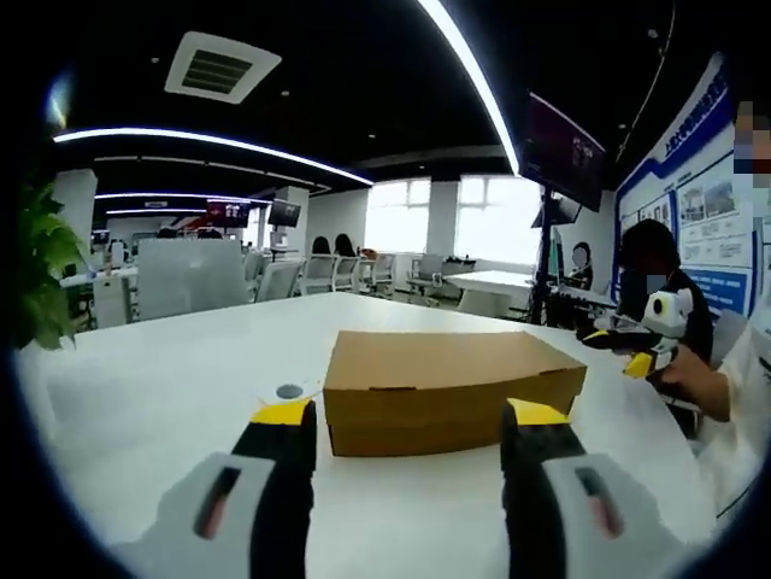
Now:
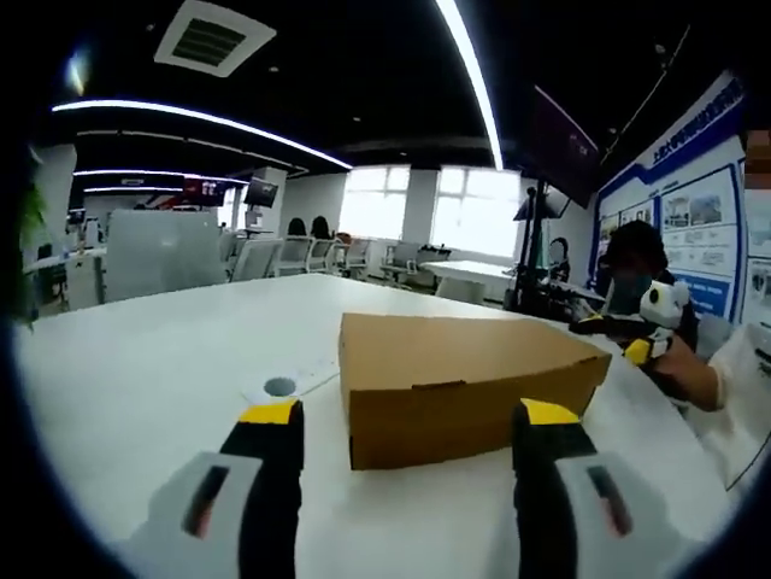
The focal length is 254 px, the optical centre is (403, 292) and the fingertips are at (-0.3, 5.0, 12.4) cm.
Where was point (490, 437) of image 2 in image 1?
[479, 433]
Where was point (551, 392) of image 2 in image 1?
[532, 395]
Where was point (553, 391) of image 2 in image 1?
[532, 395]
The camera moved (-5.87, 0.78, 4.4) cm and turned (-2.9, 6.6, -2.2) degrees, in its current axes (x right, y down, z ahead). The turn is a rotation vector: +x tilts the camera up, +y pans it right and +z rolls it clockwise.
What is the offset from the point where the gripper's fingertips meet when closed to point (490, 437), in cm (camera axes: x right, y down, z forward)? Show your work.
Same point in image 1: (479, 433)
Lens distortion: too large to triangulate
Depth by eye ≈ 19.5 cm
Right of the camera ≈ 8.0 cm
Down from the camera ≈ 13.2 cm
From the fingertips = (right, down, depth) - fingertips = (8.0, 13.2, 19.5) - (-0.3, 5.0, 12.4) = (8.3, 8.2, 7.1) cm
Would closing now pinch that exact spot? no
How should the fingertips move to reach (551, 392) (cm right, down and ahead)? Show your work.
Same point in image 1: (532, 395)
Lens distortion: too large to triangulate
Depth by eye ≈ 19.8 cm
Right of the camera ≈ 14.0 cm
Down from the camera ≈ 9.4 cm
From the fingertips = (right, down, depth) - fingertips = (14.0, 9.4, 19.8) - (-0.3, 5.0, 12.4) = (14.3, 4.4, 7.4) cm
Would closing now pinch that exact spot? no
